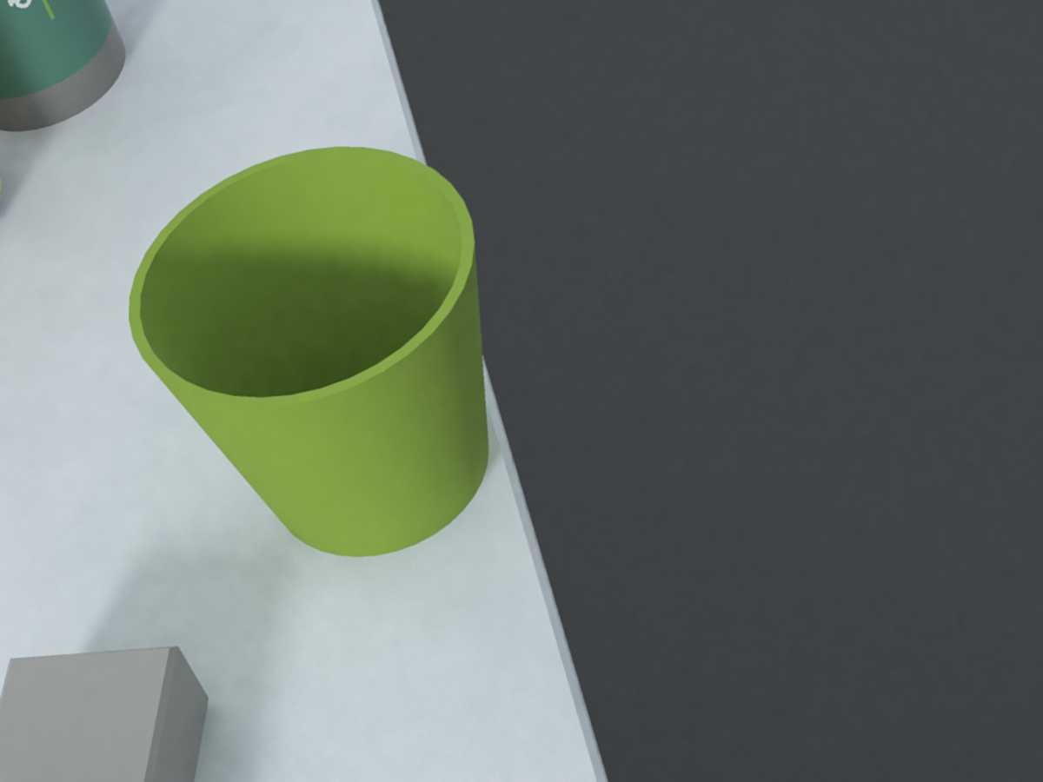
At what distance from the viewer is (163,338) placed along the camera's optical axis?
0.52 metres

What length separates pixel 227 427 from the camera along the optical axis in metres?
0.49

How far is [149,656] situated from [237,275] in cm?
10.7

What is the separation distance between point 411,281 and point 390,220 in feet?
0.07

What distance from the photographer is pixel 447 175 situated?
166.2 centimetres

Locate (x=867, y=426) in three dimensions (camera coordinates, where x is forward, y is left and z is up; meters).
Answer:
(1.406, -0.240, -0.024)

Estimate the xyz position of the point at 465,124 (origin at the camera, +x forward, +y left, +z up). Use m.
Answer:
(1.698, 0.047, 0.223)

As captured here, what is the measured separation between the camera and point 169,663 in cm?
50.1

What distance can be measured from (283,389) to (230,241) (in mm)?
50

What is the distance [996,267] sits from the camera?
1.48 m

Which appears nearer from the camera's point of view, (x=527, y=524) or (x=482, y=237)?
(x=527, y=524)

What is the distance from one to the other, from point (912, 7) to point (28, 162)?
1.14 metres

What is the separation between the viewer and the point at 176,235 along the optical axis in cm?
52.7

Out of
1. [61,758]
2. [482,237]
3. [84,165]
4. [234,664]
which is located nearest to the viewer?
[61,758]

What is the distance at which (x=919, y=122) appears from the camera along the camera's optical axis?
5.221 ft

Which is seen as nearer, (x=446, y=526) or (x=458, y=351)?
(x=458, y=351)

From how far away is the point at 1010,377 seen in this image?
1408mm
